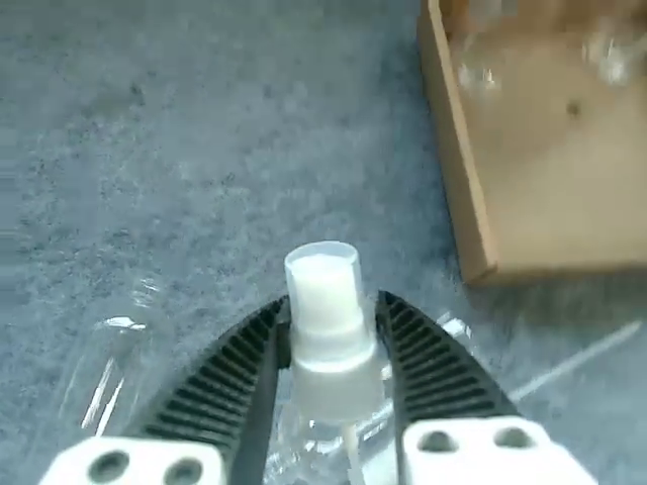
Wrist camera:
[request] Please report the distance between the lens and the surface at 264,99. Measure in centimeters. A rough figure will do.
[reply] I'd estimate 27 cm.
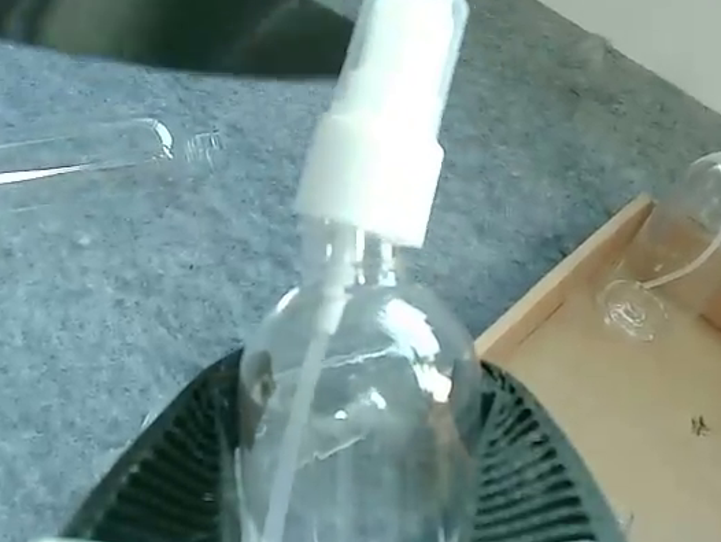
[request] Please report the distance between the lens and the surface at 474,410. Measure in centimeters. A rough figure will do.
[reply] I'd estimate 10 cm.
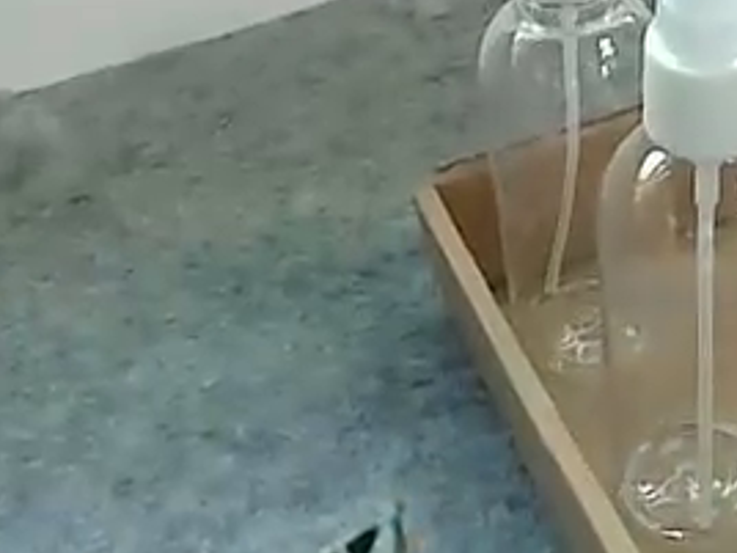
[request] Please report the distance between the lens and the surface at 482,171. Measure in centimeters. A rough figure will do.
[reply] I'd estimate 31 cm.
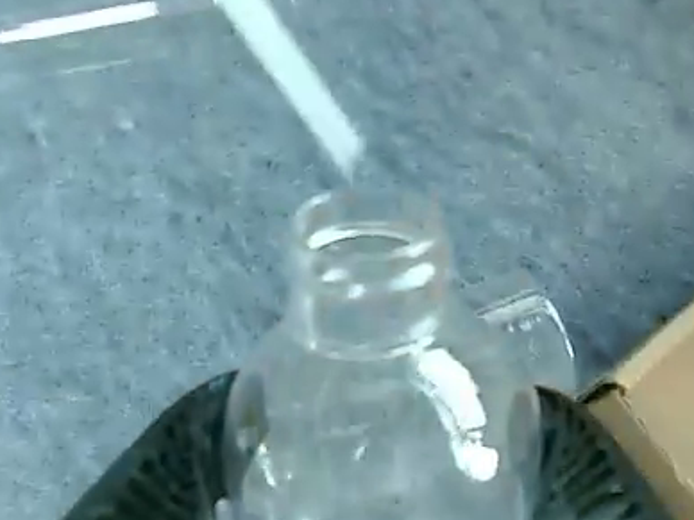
[request] Please report the distance between the lens and the surface at 555,181. Measure in centimeters. A rough figure will do.
[reply] I'd estimate 26 cm.
